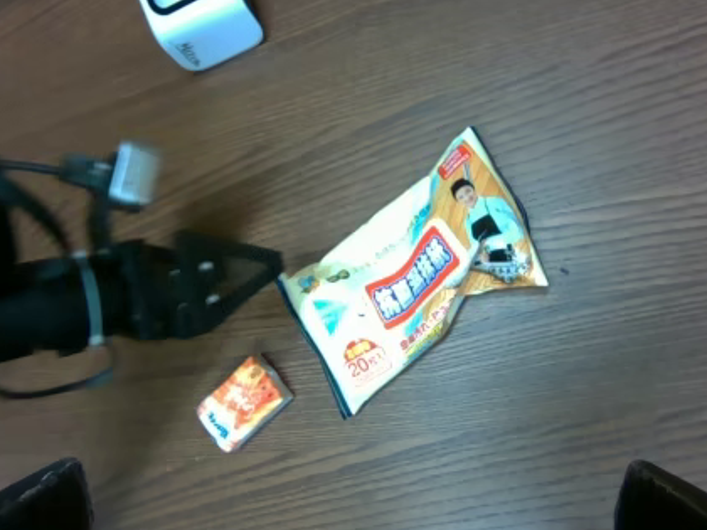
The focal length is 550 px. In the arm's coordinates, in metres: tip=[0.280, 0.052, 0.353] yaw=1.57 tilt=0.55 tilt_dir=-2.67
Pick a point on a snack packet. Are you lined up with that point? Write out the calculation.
Snack packet: at (443, 249)
Where the gripper would land: (474, 359)
Error right in the image ≈ -0.020 m
Error up in the image ≈ 0.085 m
Image right, in the arm's axes = (cos(yaw), sin(yaw)) = (cos(1.57), sin(1.57)) = (0.001, 1.000)
Image up, in the arm's axes = (-sin(yaw), cos(yaw)) = (-1.000, 0.001)
Move = error right × image right + error up × image up = -0.020 × (0.001, 1.000) + 0.085 × (-1.000, 0.001) = (-0.085, -0.020) m
New position = tip + move = (0.280, 0.052) + (-0.085, -0.020) = (0.195, 0.032) m
Length of the move = √((-0.085)² + (-0.020)²) = 0.087 m
Lined up (within 0.02 m)? 0.087 ≥ 0.02, so no
